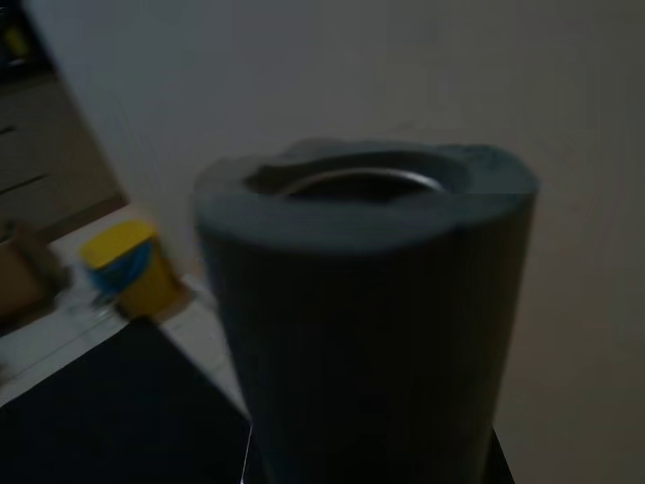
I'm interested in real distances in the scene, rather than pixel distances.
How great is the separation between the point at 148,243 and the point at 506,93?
107.9cm

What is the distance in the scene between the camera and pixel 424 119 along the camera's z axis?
1.173 ft

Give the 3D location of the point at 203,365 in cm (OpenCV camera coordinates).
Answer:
(-29.4, 32.0, 101.6)

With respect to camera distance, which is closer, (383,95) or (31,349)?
(383,95)

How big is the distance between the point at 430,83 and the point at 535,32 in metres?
0.088

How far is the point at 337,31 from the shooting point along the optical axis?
1.244ft

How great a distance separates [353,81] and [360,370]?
1.215 feet

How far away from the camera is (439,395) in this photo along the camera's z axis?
0.076 meters

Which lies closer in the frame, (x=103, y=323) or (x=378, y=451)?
(x=378, y=451)

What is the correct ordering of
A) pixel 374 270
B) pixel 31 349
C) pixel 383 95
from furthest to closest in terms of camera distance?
1. pixel 31 349
2. pixel 383 95
3. pixel 374 270

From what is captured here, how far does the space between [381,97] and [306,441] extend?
352mm

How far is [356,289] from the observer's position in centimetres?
6.2

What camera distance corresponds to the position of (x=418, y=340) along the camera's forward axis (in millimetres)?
69

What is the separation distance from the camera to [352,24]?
1.194ft

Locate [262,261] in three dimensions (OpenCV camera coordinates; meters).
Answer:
(-0.009, 0.004, 0.066)

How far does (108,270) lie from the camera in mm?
1111

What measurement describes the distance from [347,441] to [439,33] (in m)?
0.316

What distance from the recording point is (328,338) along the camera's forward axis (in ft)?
0.214

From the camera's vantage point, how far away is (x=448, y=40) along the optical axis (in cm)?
30.8

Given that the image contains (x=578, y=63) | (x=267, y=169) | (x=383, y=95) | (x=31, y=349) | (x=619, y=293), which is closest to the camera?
(x=267, y=169)

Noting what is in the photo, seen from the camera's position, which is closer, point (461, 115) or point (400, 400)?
point (400, 400)

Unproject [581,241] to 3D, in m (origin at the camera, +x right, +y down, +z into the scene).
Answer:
(0.197, 0.004, 0.309)

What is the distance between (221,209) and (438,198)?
0.046 meters
